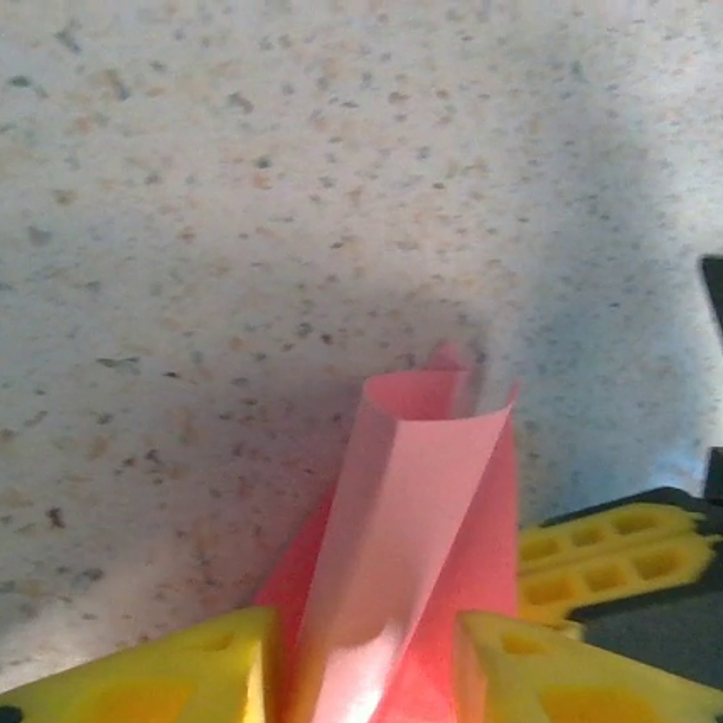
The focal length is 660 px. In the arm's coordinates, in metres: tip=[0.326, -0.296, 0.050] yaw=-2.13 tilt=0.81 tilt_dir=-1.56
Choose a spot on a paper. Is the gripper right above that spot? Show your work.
Paper: pixel (412, 543)
Going straight down, the gripper lands at: (341, 632)
Offset right in the image ≈ 0.011 m
Offset up in the image ≈ 0.013 m
Image right, in the arm's axes = (cos(yaw), sin(yaw)) = (cos(-2.13), sin(-2.13)) = (-0.531, -0.848)
Image up, in the arm's axes = (-sin(yaw), cos(yaw)) = (0.848, -0.531)
Move = offset right × image right + offset up × image up = 0.011 × (-0.531, -0.848) + 0.013 × (0.848, -0.531) = (0.005, -0.016) m
Target = tip + move = (0.326, -0.296) + (0.005, -0.016) = (0.331, -0.312) m
Distance to move = √(0.005² + (-0.016)²) = 0.017 m
Lined up (within 0.02 m)? 0.017 < 0.02, so yes
